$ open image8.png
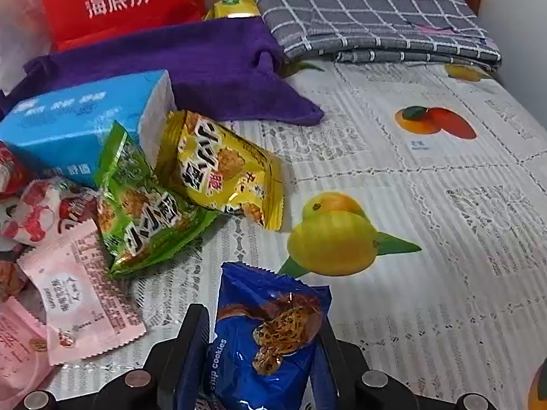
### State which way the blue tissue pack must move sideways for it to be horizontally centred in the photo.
right

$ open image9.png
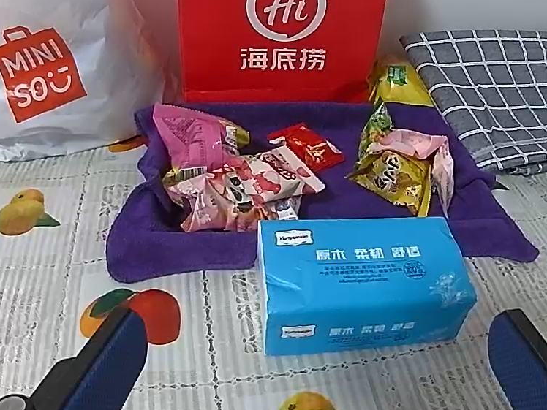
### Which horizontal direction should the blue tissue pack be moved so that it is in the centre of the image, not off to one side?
left

